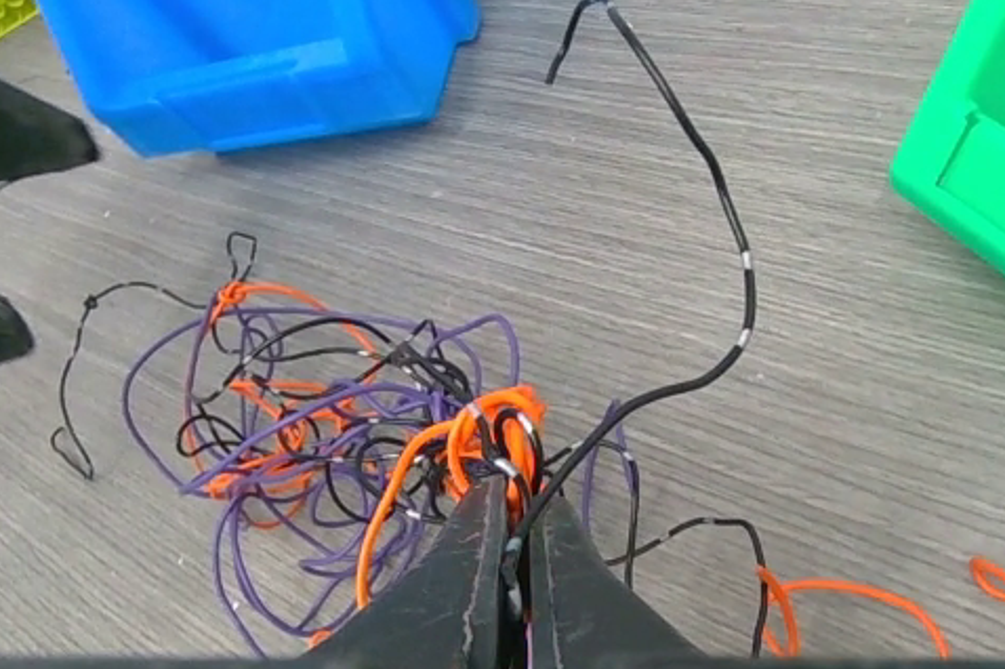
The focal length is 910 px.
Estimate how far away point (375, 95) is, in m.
0.34
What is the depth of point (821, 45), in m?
0.32
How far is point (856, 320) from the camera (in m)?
0.27
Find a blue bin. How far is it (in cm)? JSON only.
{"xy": [261, 19], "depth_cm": 45.5}
